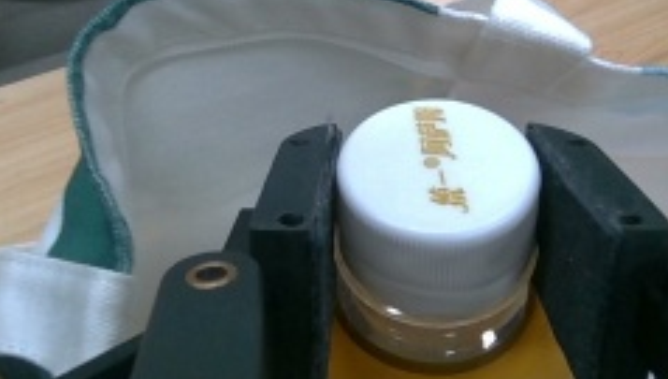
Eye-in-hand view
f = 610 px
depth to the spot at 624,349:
3 inches
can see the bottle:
Yes
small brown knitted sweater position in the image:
No small brown knitted sweater in this image
